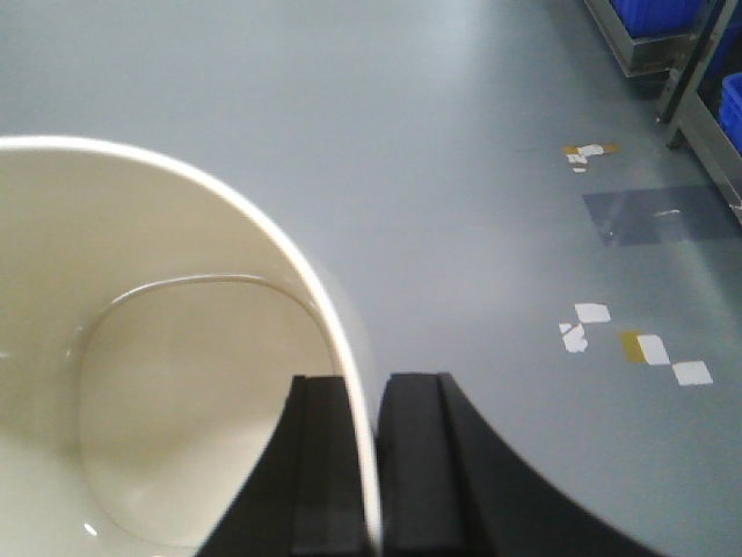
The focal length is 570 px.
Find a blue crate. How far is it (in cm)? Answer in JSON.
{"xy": [730, 113], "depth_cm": 132.2}
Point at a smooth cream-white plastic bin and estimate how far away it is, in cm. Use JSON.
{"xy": [164, 313], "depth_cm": 20.0}
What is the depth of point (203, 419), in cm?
20.0
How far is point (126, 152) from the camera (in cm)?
14.6
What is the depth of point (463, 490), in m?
0.086
